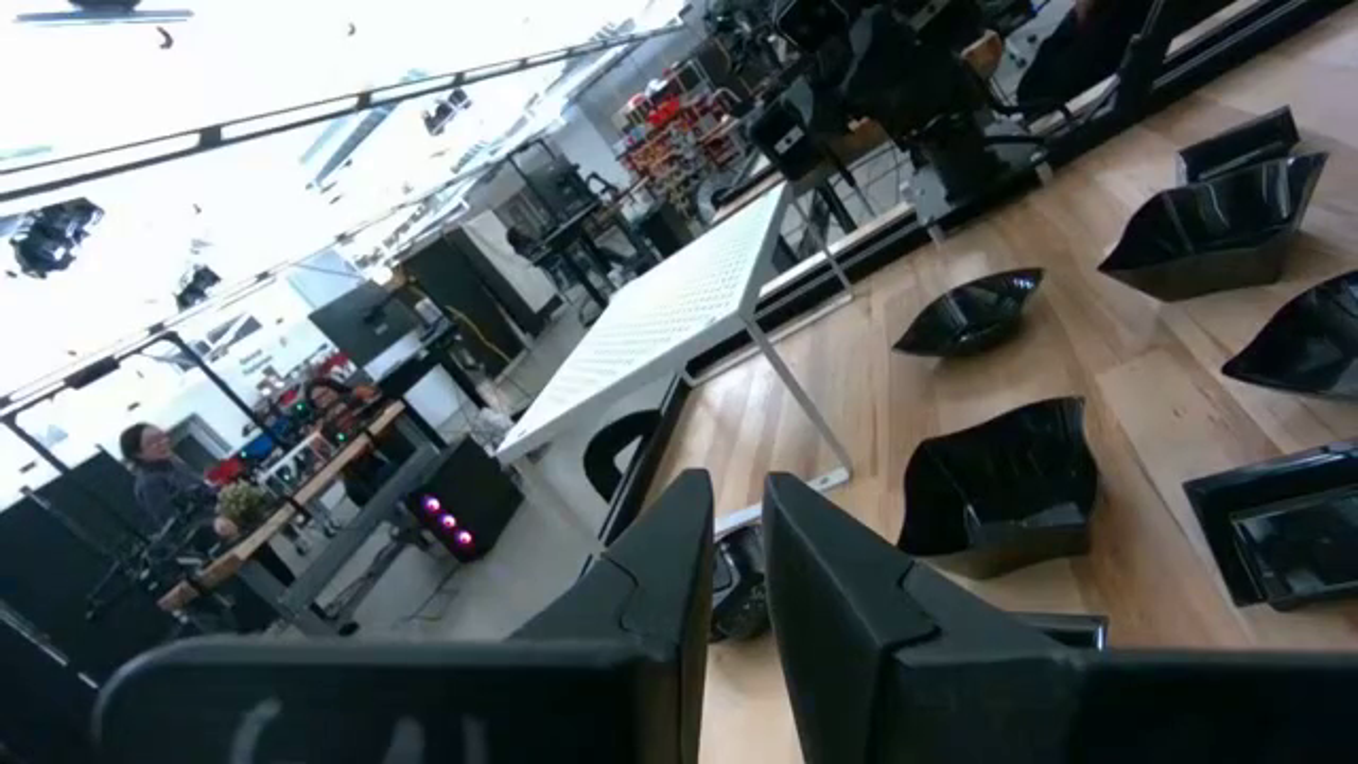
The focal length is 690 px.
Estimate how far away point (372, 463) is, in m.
3.525
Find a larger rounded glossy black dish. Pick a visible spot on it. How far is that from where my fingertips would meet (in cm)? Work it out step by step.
Where the fingertips would meet: at (747, 508), depth ≈ 11.0 cm
Larger rounded glossy black dish: at (1002, 478), depth ≈ 34.6 cm
Forward = object depth - fingertip depth = 34.6 - 11.0 = 23.6 cm
Right of the fingertips ≈ 15.1 cm
Down from the fingertips ≈ 2.6 cm
Total distance = sqrt(forward^2 + right^2 + down^2) = sqrt(23.6^2 + 15.1^2 + 2.6^2) = 28.1 cm
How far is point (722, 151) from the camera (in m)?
4.912
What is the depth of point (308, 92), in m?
3.775
